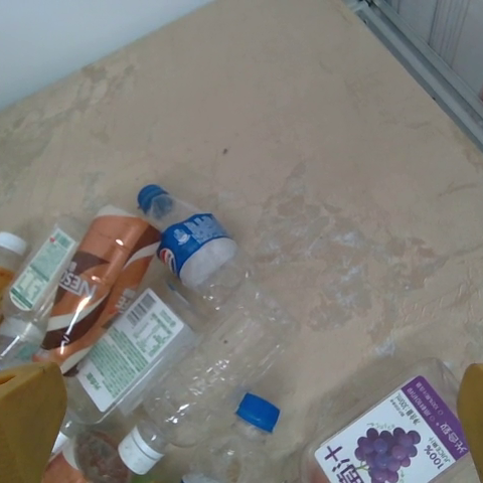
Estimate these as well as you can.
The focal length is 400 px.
Which half of the photo could you skip when looking for the grape-label bottle located at (x=401, y=443), left or right? -> left
Would a small pan to the right move the grape-label bottle located at (x=401, y=443) closer to the edge of the picture? -> no
